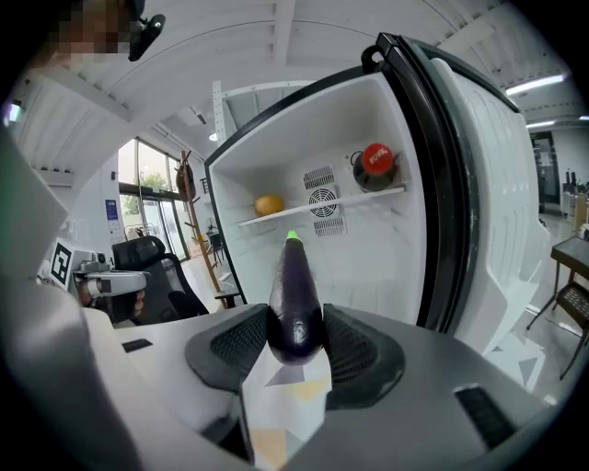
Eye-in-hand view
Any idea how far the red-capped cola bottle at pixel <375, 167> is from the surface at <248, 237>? Measured point to point, the red-capped cola bottle at pixel <375, 167> and the surface at <248, 237> are 333 mm apart.
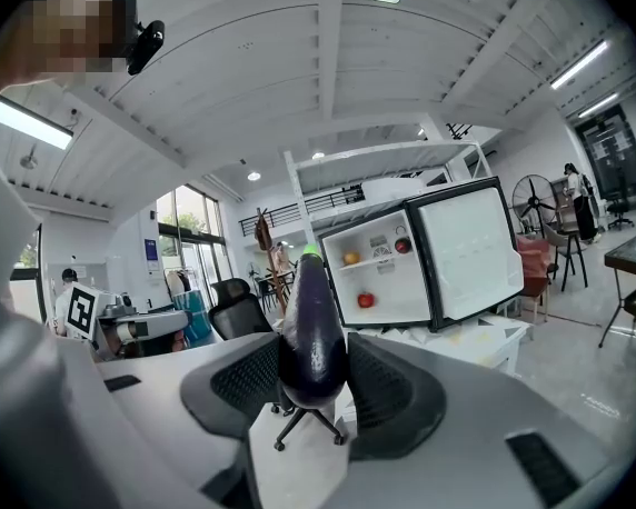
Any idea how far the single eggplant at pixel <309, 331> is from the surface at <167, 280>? Measured point to point, the single eggplant at pixel <309, 331> and the surface at <167, 280> are 4108 mm apart.
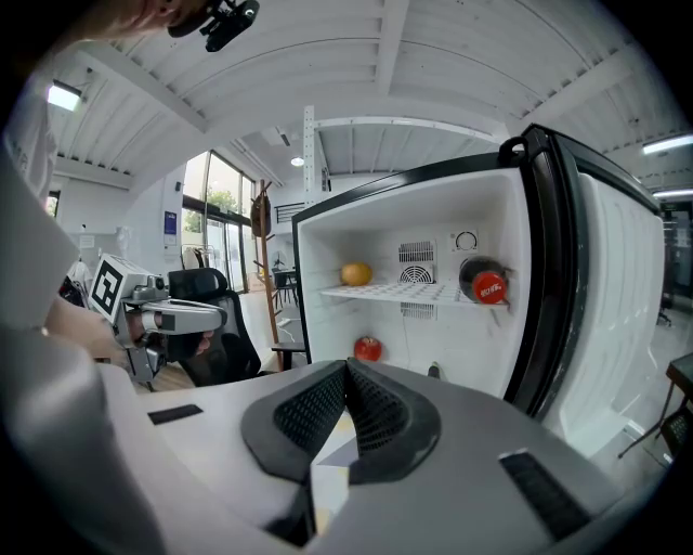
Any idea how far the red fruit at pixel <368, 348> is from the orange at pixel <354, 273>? Measured point to point, the red fruit at pixel <368, 348> and the orange at pixel <354, 273> are 227 mm apart.
